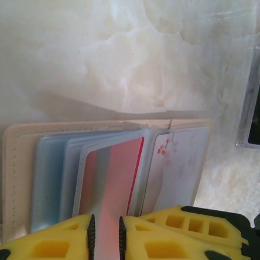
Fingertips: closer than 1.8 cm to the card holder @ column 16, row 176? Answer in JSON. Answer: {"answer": false}
